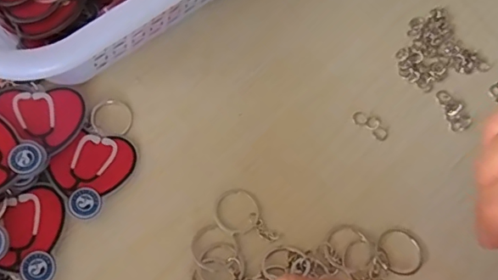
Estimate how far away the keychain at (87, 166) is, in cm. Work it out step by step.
Edges: (132, 113), (63, 197)
True span ≈ 6.1 cm
Span in pixels = √((132 − 63)² + (197 − 113)²) = 109 px
Focal length ≈ 510 px
Depth = focal length × true span ÷ span in pixels = 510 × 6.1 ÷ 109 = 28.5 cm
